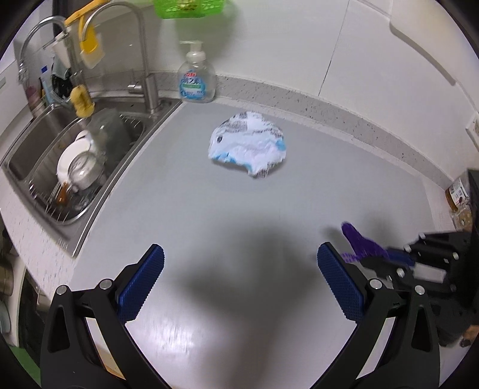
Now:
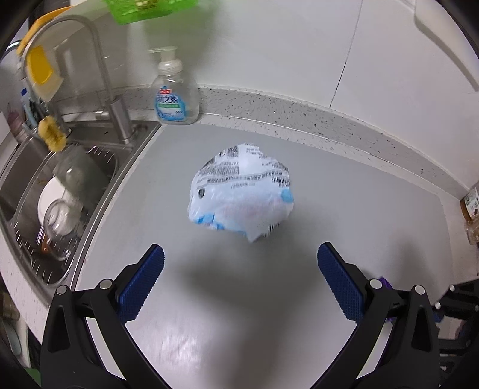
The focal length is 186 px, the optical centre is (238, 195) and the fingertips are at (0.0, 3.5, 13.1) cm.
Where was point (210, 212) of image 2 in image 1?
[225, 152]
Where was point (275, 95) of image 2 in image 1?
[275, 84]
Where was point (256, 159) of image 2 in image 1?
[259, 121]
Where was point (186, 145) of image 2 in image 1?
[203, 116]
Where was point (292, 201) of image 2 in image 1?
[284, 149]
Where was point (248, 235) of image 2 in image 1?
[253, 167]
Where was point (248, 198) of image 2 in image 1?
[253, 143]
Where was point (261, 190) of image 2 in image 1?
[262, 138]
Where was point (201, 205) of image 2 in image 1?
[218, 147]
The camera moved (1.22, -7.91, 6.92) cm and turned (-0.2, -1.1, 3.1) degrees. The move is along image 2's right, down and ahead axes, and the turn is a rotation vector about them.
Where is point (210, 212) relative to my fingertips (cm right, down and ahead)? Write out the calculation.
Match in image 1: (225, 152)
Lens distortion: small
Corrected for the turn = (225, 152) rotated by (0.2, 1.1, -3.1) degrees = (226, 152)
Parallax in y = 152 - 212 = -60 px
Pixels from centre = 152 - 195 = -43 px
Depth = (focal length * move down - pixels from centre * move ahead) / parallax = (186 * (-7.91) - (-43) * 6.92) / (-60) = (-1471.26 - (-297.56)) / (-60) = -1173.7 / (-60) = 19.6 cm
Right of the camera = (x - centre x) * depth / focal length = (210 - 238) * 19.6 / 186 = -3.0 cm
Down from the camera = (y - centre y) * depth / focal length = (212 - 195) * 19.6 / 186 = 1.8 cm
From the fingertips = (right, down, depth) - fingertips = (-3.0, 1.8, 19.6) - (0.0, 3.5, 13.1) = (-3.0, -1.7, 6.5) cm
Between the fingers? no
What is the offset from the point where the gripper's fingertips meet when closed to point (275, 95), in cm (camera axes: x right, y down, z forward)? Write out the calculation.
Match in image 1: (275, 84)
Lens distortion: too large to triangulate
Depth ≈ 28.3 cm
Right of the camera ≈ 6.3 cm
Down from the camera ≈ -17.2 cm
From the fingertips = (right, down, depth) - fingertips = (6.3, -17.2, 28.3) - (0.0, 3.5, 13.1) = (6.3, -20.7, 15.2) cm
Between the fingers? no
